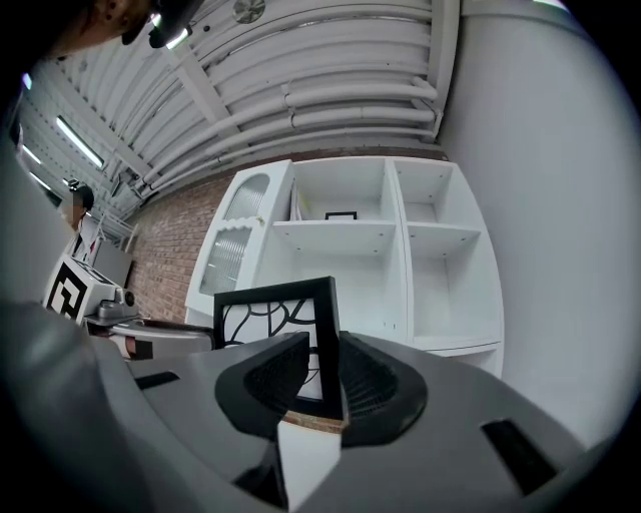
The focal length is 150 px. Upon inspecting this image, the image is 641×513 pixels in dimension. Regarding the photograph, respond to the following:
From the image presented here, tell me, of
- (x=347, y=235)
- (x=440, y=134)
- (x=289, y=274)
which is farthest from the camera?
(x=440, y=134)

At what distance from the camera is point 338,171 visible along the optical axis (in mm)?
587

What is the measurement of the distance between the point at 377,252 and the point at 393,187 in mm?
248

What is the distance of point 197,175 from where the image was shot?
1406mm

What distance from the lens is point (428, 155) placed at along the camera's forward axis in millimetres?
883

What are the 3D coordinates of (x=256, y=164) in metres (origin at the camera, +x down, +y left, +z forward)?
(-0.833, 0.586, 1.198)

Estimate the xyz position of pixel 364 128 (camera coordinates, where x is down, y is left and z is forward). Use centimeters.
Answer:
(-94.5, -31.8, 90.4)

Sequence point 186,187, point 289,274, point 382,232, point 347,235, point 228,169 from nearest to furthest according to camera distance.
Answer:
point 382,232
point 347,235
point 289,274
point 228,169
point 186,187

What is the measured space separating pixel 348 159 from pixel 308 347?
0.629m

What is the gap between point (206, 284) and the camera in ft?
1.418

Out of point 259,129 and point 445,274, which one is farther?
point 259,129

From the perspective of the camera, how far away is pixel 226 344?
132 millimetres

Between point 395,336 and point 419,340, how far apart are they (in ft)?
0.215

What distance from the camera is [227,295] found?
14.6 centimetres

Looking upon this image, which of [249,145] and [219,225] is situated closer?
[219,225]

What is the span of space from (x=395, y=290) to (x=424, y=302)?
0.789 ft

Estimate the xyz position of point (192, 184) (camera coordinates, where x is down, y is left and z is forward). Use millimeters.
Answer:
(-888, 1600, 1445)

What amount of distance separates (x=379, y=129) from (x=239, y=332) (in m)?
1.355

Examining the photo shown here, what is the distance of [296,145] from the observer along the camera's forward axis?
1149 millimetres

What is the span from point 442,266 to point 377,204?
0.400m

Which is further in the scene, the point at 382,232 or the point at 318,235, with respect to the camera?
the point at 318,235

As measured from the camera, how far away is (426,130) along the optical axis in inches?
30.19

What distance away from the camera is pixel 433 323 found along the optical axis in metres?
0.463
